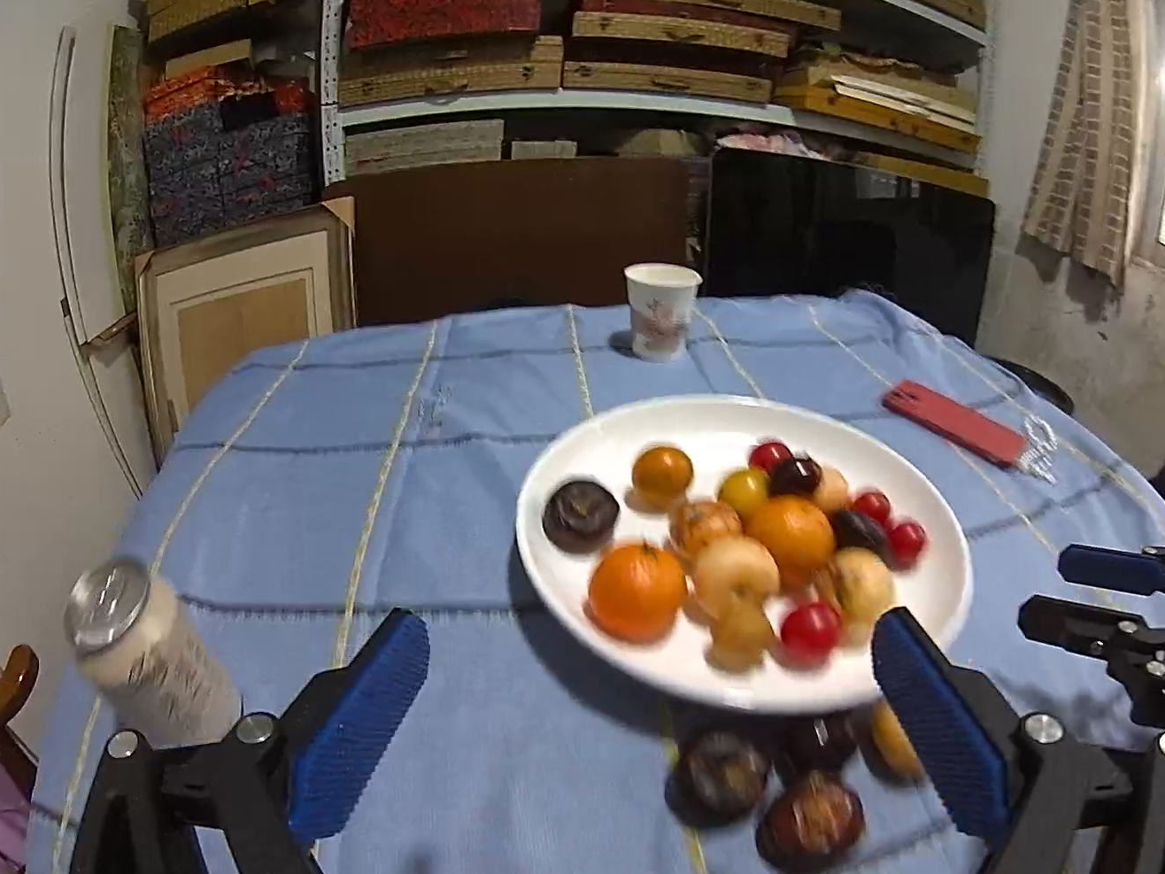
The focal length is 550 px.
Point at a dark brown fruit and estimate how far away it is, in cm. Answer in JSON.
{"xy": [580, 513], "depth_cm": 28.9}
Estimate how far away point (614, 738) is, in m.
0.21
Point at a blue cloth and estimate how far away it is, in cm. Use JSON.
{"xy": [512, 861], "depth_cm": 16.4}
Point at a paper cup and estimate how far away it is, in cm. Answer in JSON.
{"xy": [659, 289], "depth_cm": 48.7}
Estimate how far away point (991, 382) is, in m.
0.54
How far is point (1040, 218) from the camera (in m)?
1.20
